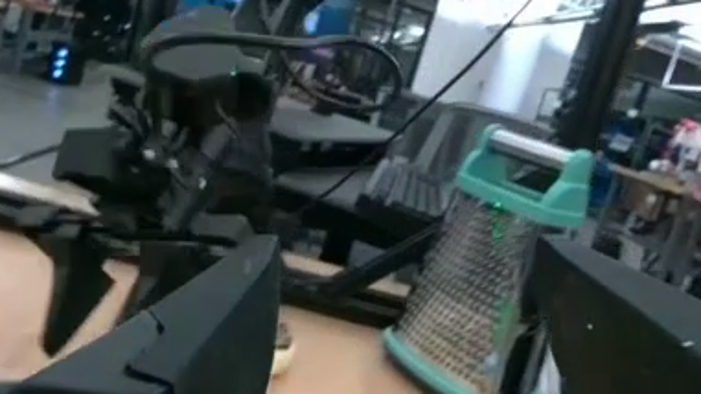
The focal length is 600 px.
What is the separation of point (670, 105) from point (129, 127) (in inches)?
222.20

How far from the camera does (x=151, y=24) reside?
3.617ft

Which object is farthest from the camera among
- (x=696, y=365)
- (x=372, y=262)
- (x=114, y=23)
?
(x=114, y=23)

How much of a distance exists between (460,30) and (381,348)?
4.97m

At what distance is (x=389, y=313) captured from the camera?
2.252 feet

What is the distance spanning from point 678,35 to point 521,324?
17.404ft

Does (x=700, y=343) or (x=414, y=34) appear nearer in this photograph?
(x=700, y=343)

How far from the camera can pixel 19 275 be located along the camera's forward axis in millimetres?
547

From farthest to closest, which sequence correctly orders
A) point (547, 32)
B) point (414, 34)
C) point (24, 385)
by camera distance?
point (414, 34) > point (547, 32) > point (24, 385)

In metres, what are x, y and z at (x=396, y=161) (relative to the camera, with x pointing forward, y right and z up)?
(1.326, 0.102, 0.082)

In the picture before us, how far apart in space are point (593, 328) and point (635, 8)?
2.074 ft

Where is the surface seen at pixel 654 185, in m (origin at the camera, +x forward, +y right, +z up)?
(4.341, 2.217, 0.092)

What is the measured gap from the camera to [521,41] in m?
4.95

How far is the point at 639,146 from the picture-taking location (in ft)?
16.97

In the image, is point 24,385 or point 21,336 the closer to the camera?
point 24,385

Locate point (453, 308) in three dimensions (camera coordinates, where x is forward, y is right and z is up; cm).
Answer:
(56.7, 9.6, -10.3)

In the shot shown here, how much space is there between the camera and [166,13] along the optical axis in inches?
41.11

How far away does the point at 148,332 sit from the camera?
7.1cm

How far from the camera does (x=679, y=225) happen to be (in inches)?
165.17

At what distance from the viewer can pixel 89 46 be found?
221.61 inches

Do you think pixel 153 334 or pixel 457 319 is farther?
pixel 457 319

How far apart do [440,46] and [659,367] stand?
212.60 inches

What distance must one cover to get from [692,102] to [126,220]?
18.660 ft
